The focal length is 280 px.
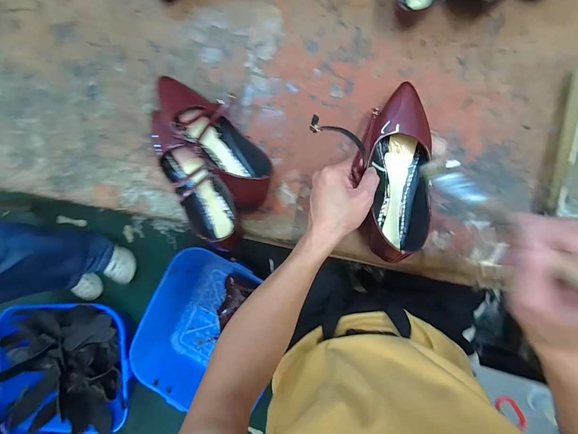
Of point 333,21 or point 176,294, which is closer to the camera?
point 333,21

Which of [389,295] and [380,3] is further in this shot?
[389,295]

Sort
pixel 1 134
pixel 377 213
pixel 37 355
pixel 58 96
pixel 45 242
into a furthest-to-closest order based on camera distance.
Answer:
1. pixel 37 355
2. pixel 45 242
3. pixel 1 134
4. pixel 58 96
5. pixel 377 213

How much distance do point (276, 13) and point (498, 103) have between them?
14.09 inches

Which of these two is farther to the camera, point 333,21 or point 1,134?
point 1,134

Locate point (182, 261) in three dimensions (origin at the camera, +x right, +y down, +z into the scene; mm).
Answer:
(-445, 186, 1171)

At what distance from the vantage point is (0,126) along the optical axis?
0.54 meters

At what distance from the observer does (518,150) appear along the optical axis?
0.39 meters

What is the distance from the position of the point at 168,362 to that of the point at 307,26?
1.34 metres

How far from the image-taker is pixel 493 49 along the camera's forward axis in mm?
402

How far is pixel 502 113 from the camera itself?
40.0cm

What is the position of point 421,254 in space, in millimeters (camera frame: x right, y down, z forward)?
(198, 57, 418)

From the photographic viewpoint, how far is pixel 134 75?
480mm

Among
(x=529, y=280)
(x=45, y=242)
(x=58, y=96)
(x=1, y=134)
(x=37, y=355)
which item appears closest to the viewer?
(x=529, y=280)

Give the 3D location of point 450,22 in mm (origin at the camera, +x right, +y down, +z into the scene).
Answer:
(235, -283, 407)

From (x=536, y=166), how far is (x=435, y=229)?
0.518ft

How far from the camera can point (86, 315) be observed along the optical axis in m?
1.25

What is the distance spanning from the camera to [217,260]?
1259 millimetres

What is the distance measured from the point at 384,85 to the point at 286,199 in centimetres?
22.4

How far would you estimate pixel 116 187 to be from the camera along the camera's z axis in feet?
1.58

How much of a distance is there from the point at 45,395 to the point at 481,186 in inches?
70.09

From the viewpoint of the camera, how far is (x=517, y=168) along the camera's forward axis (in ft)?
1.29

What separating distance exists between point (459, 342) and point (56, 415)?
1636mm
